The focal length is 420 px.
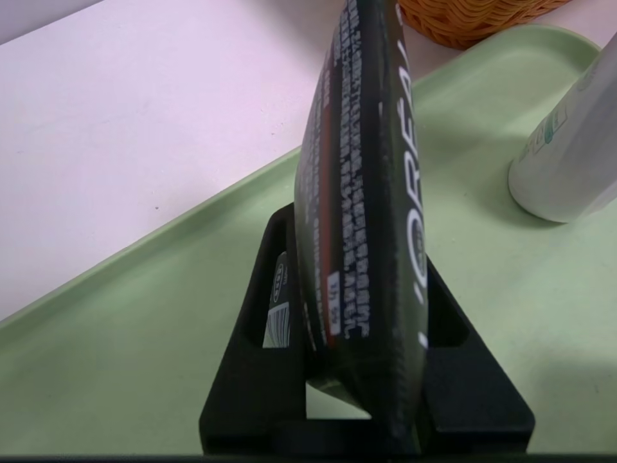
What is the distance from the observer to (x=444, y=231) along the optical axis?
0.185 metres

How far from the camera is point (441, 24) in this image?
217 millimetres

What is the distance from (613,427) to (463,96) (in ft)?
0.520

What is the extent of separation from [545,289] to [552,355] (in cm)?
2.7

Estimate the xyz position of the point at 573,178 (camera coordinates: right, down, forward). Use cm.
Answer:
(10.0, -2.0, 15.7)

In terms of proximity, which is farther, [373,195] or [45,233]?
[45,233]

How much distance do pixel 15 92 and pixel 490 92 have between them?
25.5cm

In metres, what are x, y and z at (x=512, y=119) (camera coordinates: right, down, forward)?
(0.103, -0.056, 0.209)

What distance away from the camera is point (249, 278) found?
0.176 meters

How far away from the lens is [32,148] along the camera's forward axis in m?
0.208

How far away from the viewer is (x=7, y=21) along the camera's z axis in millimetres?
226

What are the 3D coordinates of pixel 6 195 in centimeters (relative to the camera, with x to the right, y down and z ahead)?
(-14.6, -1.7, 19.6)

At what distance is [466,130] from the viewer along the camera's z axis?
206mm

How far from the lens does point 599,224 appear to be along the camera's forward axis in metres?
0.186

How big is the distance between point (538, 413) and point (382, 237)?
129 millimetres

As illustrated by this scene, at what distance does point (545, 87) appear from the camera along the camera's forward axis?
0.715 ft

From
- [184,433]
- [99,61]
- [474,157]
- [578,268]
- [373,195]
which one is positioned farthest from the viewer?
[99,61]

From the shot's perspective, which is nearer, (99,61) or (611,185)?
(611,185)

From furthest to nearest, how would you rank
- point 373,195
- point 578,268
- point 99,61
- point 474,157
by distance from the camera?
point 99,61 → point 474,157 → point 578,268 → point 373,195

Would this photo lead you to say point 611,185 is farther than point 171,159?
No

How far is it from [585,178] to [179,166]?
0.173 m

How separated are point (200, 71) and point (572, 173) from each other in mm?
186

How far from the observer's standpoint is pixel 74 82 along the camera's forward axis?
225mm
